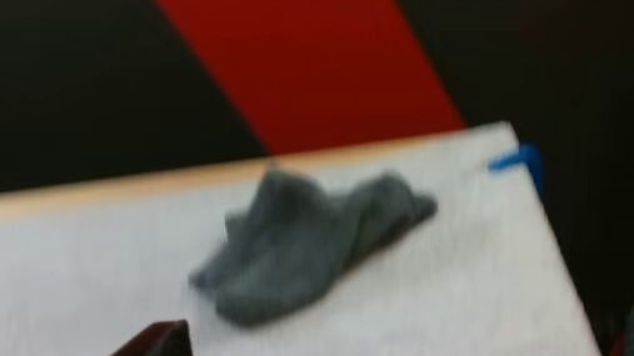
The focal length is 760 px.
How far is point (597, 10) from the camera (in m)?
0.954
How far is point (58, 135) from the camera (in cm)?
105.3
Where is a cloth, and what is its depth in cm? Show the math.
Location: (286, 251)
Edge pixels: (265, 176), (338, 276)
Size in the image = sqrt((338 - 265)^2 + (276 - 176)^2) = 124 px
Real size ≈ 10.7 cm
Distance = focal length * real size / size in the image = 760 * 10.7 / 124 = 65.6 cm
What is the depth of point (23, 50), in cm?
99.0
